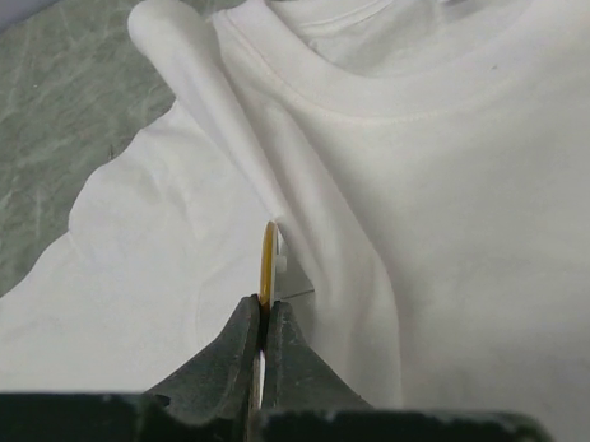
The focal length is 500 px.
Input: Find the distance between the T-shirt at pixel (496, 200) and the camera. Reply in plain English.
Output: Looks like 196 mm.
Input: Distance between pixel (244, 108) and the T-shirt at pixel (496, 200) please
Reply in plain English.
Output: Around 109 mm.
Input: Please report the distance between the lens and pixel (105, 80). Reply in plain English.
Output: That's 285 mm.
Input: Which is closer to where the photo was taken from, pixel (331, 385) or pixel (502, 296)? Reply in plain English.
Output: Closer: pixel (331, 385)
Input: I need to know which of pixel (470, 395) and pixel (244, 108) is farther from the camera. Reply in plain English.
Output: Pixel (244, 108) is more distant.
Input: How far back from the lens is pixel (581, 264)? Reply in plain English.
Output: About 179 mm.
